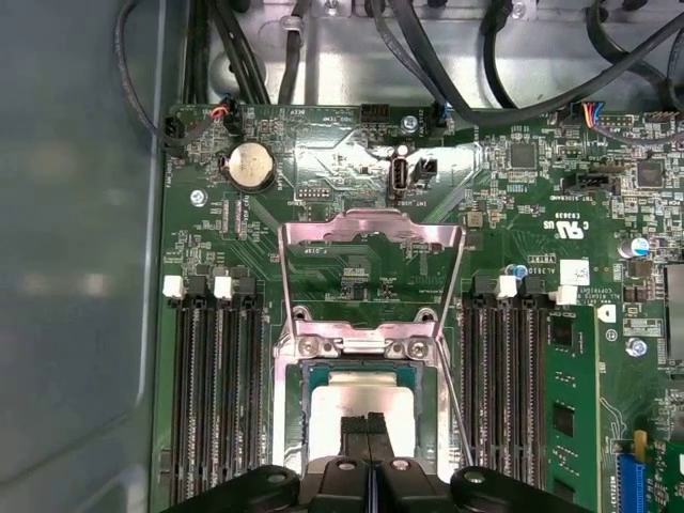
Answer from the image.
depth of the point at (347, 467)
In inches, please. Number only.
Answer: 4.3
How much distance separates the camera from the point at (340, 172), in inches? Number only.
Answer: 7.5
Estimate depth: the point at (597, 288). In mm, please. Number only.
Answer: 187
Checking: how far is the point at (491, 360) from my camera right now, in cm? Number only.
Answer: 18.1
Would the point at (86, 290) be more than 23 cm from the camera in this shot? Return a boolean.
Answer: False
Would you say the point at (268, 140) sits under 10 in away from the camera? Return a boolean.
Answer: True
